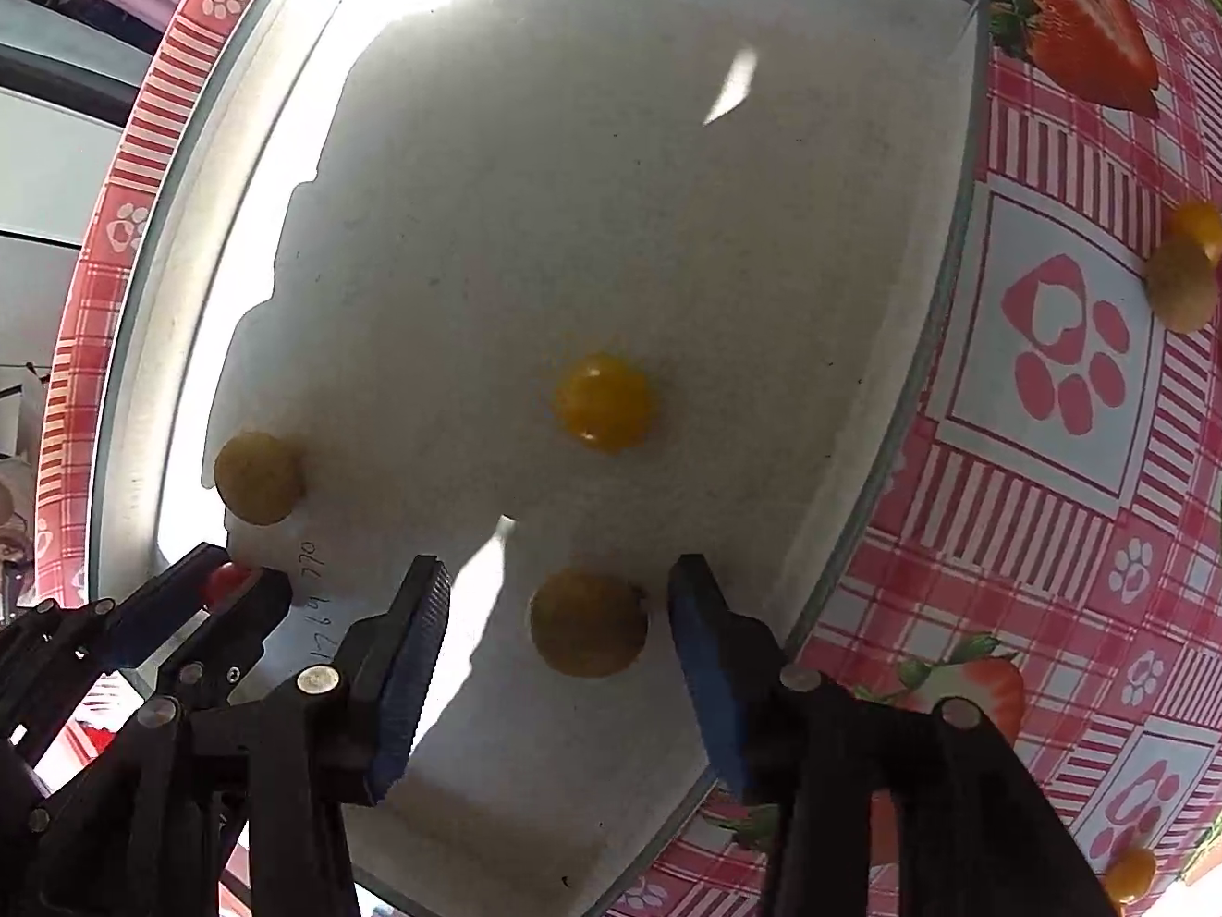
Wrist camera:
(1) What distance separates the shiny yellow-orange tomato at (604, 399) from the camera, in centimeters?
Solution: about 11.6 cm
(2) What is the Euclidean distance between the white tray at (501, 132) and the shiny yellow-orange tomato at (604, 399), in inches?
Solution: about 3.2 in
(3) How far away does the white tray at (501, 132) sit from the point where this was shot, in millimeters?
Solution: about 139 mm
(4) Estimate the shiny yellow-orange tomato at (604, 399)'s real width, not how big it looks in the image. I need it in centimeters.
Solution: about 2.1 cm
